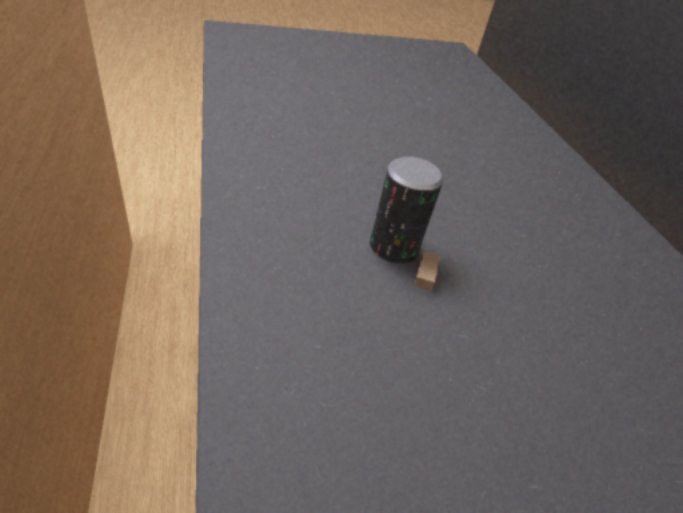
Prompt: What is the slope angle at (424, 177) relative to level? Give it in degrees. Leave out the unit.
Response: 0

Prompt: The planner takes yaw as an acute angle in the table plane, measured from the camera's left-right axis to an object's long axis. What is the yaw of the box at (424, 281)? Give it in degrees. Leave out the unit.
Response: 73

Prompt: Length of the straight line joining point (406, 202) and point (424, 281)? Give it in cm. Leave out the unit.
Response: 10

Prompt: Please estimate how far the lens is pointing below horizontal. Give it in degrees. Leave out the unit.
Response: 42

